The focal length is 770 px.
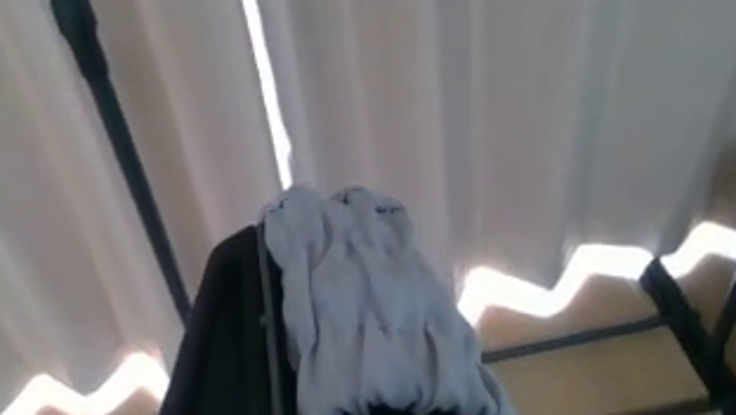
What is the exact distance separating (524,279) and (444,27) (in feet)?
1.80

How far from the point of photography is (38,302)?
1125mm

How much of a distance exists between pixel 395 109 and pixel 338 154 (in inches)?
3.86

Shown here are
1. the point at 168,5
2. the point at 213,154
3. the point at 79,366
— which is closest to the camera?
the point at 168,5

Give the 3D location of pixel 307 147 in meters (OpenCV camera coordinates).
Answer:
(-0.083, -0.081, 1.066)

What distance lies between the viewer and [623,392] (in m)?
1.29

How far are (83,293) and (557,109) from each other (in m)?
0.76

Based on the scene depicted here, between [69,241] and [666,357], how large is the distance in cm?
96.3

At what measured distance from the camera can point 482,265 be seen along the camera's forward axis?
1.37 meters

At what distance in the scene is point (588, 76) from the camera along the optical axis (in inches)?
44.07

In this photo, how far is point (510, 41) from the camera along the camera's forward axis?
1.07 metres

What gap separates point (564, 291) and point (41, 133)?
0.92 metres

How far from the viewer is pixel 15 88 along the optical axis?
2.985ft

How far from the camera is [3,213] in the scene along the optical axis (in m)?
0.99

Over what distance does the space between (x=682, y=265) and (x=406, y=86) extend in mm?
671

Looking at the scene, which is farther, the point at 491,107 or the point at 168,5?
the point at 491,107

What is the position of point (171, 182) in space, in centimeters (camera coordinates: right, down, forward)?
(-28.1, -3.7, 108.9)

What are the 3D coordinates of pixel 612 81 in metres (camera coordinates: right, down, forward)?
(0.329, -0.171, 1.163)

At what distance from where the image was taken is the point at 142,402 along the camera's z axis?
1.32m

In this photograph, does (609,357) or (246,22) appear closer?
(246,22)

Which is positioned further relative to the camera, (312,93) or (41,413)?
(41,413)

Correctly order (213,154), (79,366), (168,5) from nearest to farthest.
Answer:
(168,5)
(213,154)
(79,366)

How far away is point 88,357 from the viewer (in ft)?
4.17
